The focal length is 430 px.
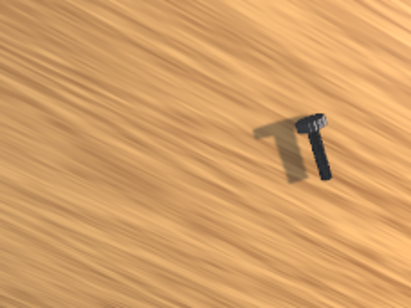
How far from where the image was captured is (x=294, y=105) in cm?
23.9

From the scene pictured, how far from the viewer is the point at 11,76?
213mm

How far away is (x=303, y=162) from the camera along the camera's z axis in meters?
0.25

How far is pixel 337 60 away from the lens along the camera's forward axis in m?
0.24

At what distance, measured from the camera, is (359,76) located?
241 millimetres

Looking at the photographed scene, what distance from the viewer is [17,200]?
0.23m

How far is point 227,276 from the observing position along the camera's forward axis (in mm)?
256
